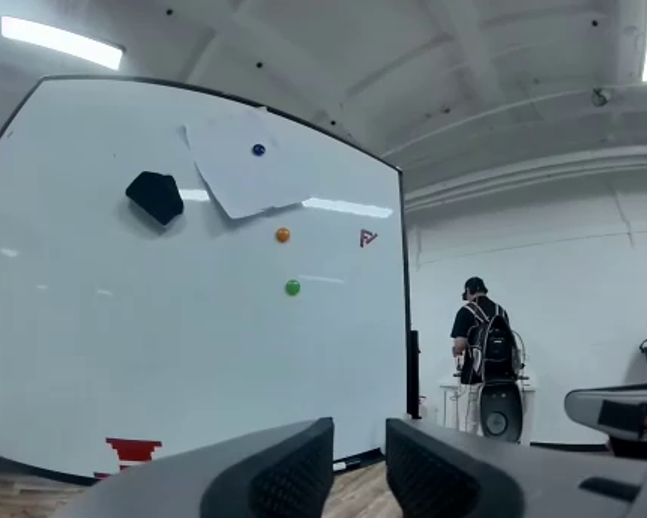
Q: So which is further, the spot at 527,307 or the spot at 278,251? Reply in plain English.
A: Depth comparison of the spot at 527,307 and the spot at 278,251: the farther is the spot at 527,307.
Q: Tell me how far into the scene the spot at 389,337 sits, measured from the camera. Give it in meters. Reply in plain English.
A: The distance from the camera to the spot at 389,337 is 0.560m.
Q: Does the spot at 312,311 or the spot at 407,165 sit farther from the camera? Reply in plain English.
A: Measured from the camera, the farther of the spot at 312,311 and the spot at 407,165 is the spot at 407,165.
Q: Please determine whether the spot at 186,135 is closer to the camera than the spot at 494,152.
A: yes
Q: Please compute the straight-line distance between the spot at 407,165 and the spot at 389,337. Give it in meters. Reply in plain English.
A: The Euclidean distance from the spot at 407,165 to the spot at 389,337 measures 3.048m.
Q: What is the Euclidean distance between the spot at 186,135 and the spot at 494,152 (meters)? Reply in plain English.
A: From the spot at 186,135 to the spot at 494,152 it is 3.087m.
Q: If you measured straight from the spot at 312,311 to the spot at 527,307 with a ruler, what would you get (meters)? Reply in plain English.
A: The spot at 527,307 lies at a distance from the spot at 312,311 of about 2.491m.
